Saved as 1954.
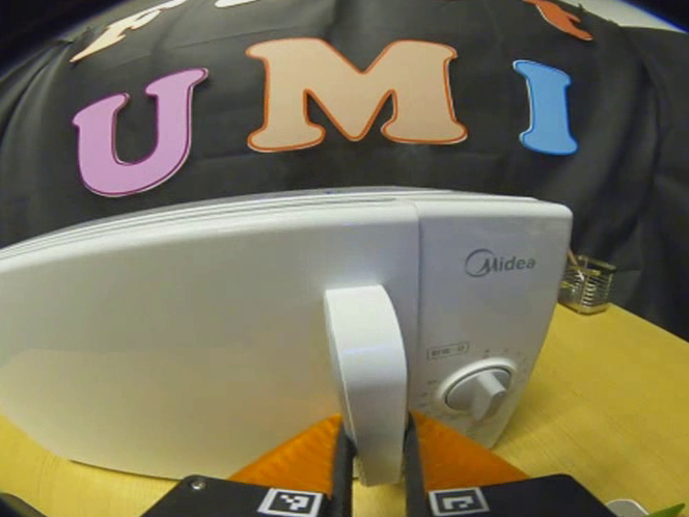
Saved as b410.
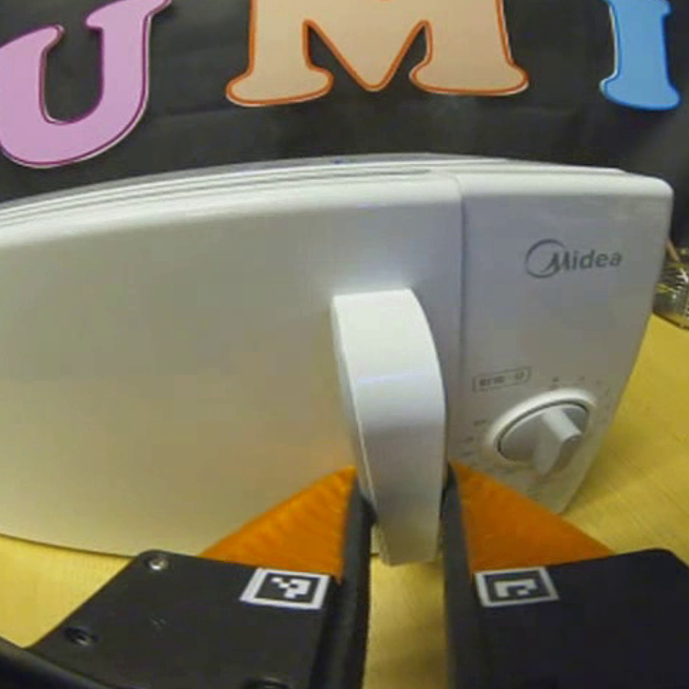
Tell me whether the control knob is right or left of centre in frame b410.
right

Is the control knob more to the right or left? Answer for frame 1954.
right

